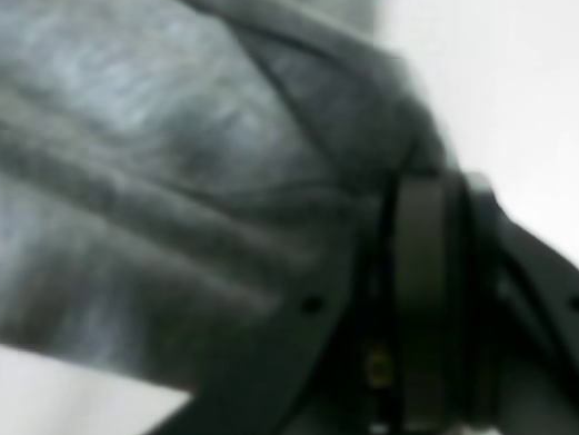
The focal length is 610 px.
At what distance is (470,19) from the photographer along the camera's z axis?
340 mm

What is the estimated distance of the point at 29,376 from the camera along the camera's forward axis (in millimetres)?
254

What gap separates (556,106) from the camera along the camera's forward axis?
34.7cm

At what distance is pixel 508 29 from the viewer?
346mm

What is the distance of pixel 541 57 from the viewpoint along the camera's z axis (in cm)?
35.0

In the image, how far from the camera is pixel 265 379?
2.84 inches

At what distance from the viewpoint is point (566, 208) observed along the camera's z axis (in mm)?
335

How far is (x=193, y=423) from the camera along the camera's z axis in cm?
6.7
